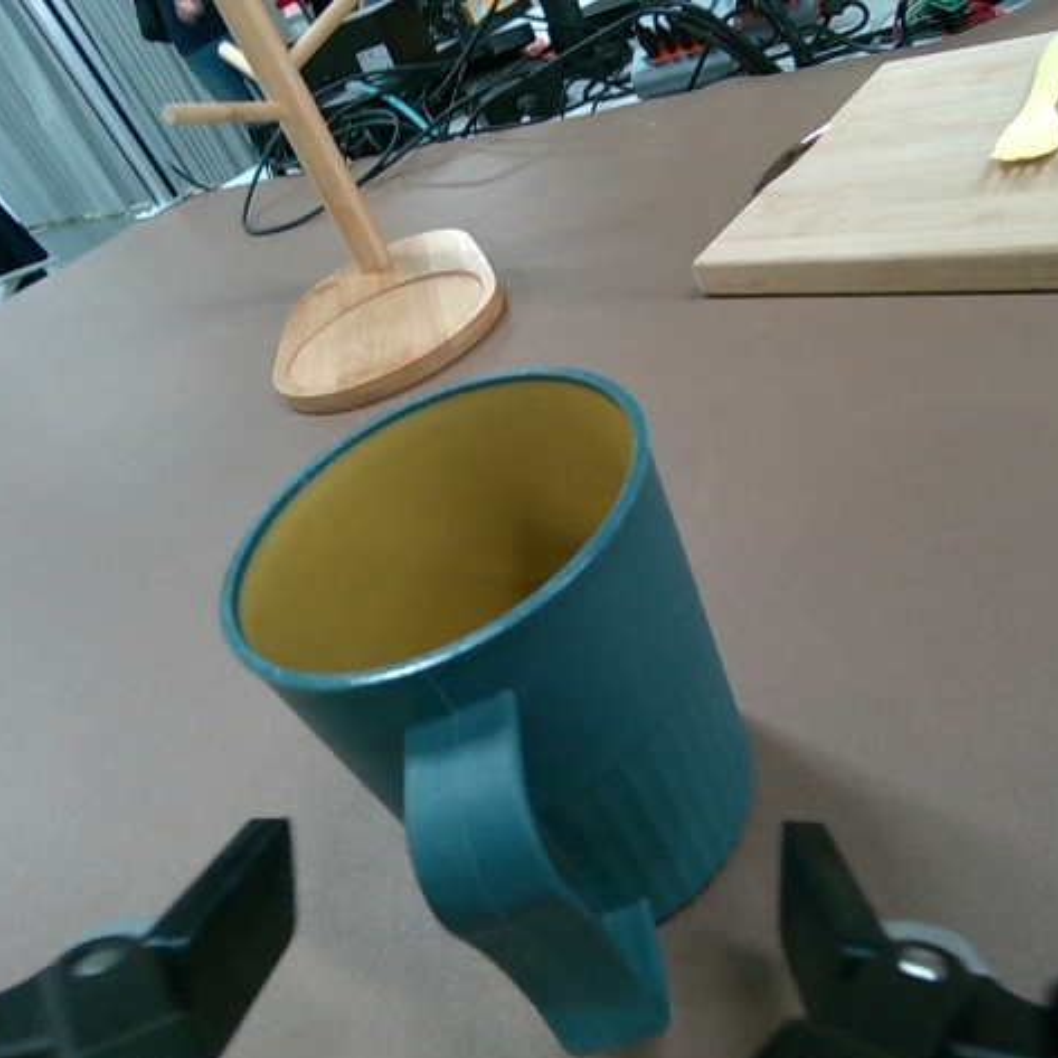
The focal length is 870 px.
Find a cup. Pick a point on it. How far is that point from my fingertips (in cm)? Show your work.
Where the fingertips would meet: pixel (536, 874), depth ≈ 16.4 cm
Cup: pixel (466, 593), depth ≈ 20.7 cm
Forward = object depth - fingertip depth = 20.7 - 16.4 = 4.3 cm
Right of the fingertips ≈ -1.9 cm
Down from the fingertips ≈ -5.1 cm
Distance = √(forward² + right² + down²) = √(4.3² + (-1.9)² + (-5.1)²) = 6.9 cm
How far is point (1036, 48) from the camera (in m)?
0.44
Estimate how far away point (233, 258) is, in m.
0.80
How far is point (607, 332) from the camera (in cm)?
40.8
